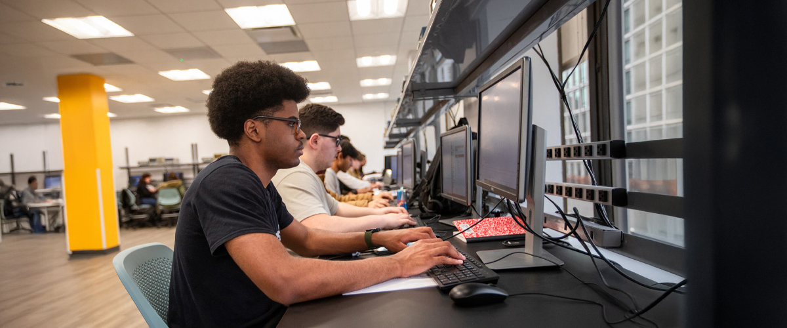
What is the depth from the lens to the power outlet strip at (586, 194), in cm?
93.1
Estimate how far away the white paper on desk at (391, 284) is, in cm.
80.4
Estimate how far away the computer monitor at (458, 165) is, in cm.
159.5
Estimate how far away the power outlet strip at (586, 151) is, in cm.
93.5
